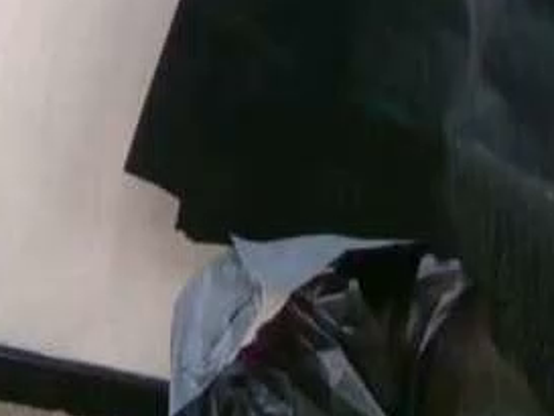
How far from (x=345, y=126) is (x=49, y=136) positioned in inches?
9.43

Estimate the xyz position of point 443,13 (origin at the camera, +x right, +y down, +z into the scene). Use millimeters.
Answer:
(112, -101, 484)

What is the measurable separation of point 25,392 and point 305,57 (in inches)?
14.72

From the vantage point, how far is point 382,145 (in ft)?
1.70

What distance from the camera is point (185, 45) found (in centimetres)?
45.5

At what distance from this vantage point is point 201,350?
1.250 ft

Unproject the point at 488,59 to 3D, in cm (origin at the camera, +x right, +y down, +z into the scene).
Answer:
(14.8, -8.1, 51.3)

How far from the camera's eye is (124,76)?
524 millimetres

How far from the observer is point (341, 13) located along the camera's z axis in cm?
46.6

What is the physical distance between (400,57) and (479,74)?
63mm

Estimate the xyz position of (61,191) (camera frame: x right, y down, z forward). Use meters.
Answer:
(-0.186, -0.010, 0.552)

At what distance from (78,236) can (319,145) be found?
0.22 metres

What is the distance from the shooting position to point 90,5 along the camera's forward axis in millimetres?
494

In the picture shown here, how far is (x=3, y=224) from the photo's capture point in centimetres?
55.2

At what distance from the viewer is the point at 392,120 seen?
51.1 centimetres

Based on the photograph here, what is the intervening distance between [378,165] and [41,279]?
11.95 inches

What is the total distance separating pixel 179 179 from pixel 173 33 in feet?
0.29

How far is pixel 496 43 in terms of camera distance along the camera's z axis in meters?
0.51
